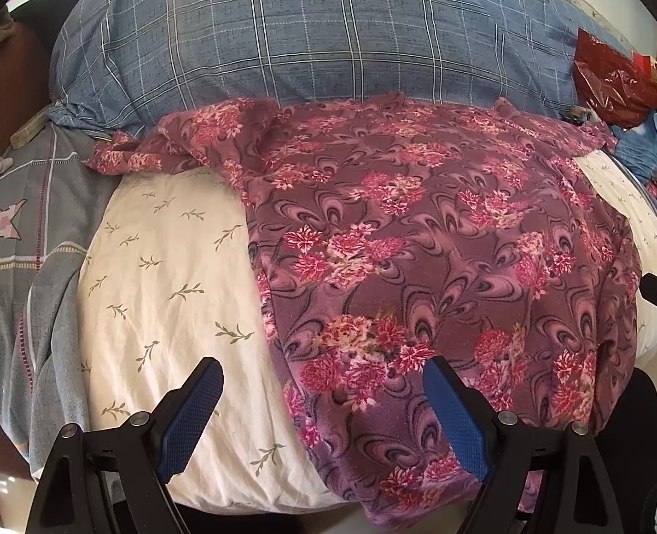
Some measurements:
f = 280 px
[request] is the spot at (x=532, y=385) more distant from the lens than the spot at (x=389, y=159)
[reply] no
[request] Between the spot at (x=405, y=360) and the spot at (x=450, y=277), which is nearer the lens?
[reply] the spot at (x=405, y=360)
[request] Tell me the distance from the viewpoint to the spot at (x=290, y=462).
[reply] 12.9 cm
[request] Depth of the spot at (x=460, y=64) from the viewer?
[reply] 39.6 cm
[request] I want to know how far the spot at (x=251, y=513) is from the camera.
[reply] 12.8 cm
[request] Based on this photo, what's the distance between the spot at (x=405, y=360) and the spot at (x=290, y=462)?
[reply] 8.6 cm
